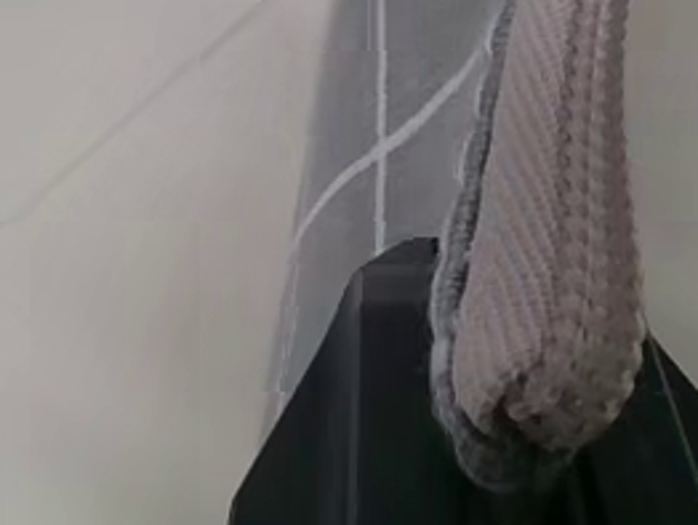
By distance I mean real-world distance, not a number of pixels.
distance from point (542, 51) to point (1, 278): 9.3in
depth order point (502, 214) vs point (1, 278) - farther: point (1, 278)
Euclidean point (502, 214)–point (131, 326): 7.2in
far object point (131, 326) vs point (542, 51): point (131, 326)
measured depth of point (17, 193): 12.0in
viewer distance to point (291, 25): 11.6in
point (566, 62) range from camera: 2.6in
